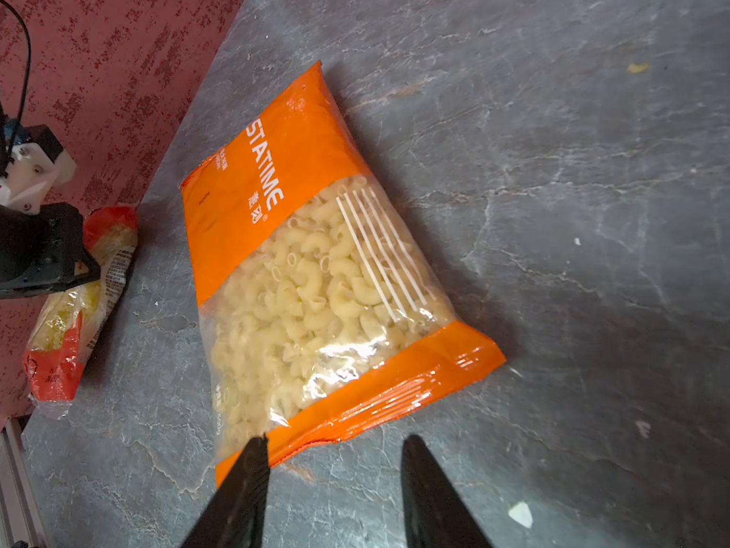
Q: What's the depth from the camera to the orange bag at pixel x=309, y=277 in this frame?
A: 21.8 cm.
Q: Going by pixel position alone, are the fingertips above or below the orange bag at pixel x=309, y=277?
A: Below.
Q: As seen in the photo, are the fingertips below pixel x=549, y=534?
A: No.
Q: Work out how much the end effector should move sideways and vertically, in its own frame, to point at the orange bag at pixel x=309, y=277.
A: 0.9 cm to the left; 2.1 cm down.
